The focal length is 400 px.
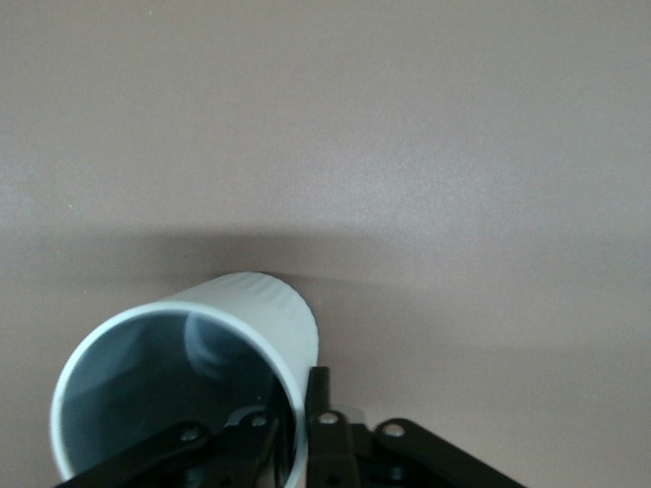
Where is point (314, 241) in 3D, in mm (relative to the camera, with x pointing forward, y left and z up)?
(215, 7, 2)

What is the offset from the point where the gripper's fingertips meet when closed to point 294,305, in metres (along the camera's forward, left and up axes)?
(0.031, 0.006, 0.030)

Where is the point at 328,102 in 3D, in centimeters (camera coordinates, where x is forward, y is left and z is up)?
(20.9, 0.0, 7.6)

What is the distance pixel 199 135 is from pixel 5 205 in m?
0.115

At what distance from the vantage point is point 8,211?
214 millimetres

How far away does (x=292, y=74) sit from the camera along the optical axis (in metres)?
0.208

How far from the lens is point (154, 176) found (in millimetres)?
213

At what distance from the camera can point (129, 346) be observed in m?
0.164

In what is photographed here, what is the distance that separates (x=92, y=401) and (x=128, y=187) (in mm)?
115

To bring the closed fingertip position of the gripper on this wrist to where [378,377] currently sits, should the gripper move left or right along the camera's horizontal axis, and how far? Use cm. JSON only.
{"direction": "right", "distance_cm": 3.9}

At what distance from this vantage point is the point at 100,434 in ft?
0.475

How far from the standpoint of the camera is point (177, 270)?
0.709ft

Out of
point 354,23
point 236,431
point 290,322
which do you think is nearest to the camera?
point 236,431

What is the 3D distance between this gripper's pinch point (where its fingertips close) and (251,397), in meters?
0.062

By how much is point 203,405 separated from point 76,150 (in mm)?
152

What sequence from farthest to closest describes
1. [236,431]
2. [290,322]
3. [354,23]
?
[354,23]
[290,322]
[236,431]

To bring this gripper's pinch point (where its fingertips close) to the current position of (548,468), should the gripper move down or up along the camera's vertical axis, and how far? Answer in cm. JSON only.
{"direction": "down", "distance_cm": 6.8}

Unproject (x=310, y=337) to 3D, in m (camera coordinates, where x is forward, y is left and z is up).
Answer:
(0.195, 0.009, -0.045)

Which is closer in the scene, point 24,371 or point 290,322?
point 290,322

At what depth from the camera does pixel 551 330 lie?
21.7cm

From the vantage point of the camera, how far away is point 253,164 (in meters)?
0.212

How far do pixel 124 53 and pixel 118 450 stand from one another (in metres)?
0.193

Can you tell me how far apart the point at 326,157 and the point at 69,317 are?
0.553 ft

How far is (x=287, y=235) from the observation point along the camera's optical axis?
8.45 inches

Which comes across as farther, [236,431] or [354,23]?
[354,23]

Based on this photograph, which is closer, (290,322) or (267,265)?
(290,322)

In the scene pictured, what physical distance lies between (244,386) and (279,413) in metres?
0.093
